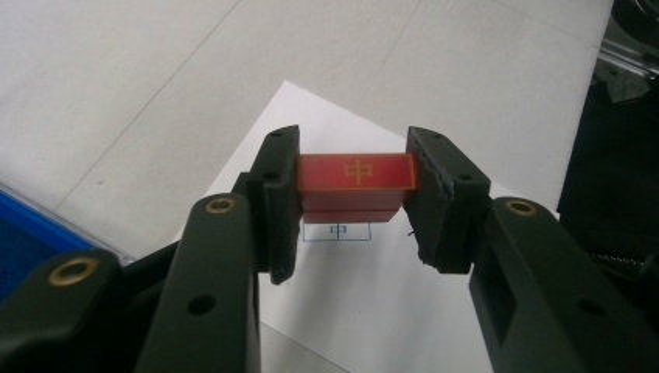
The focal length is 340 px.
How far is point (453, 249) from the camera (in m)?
0.084
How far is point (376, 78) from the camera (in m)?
0.180
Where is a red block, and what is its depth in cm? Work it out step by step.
Position in the image: (355, 187)
Endpoints: (299, 188), (415, 188)
Apparent size = 415 - 299 = 116 px
Physical size ≈ 3.0 cm
Depth = focal length · physical size / apparent size = 340 · 3.0 / 116 = 8.8 cm
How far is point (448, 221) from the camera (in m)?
0.079
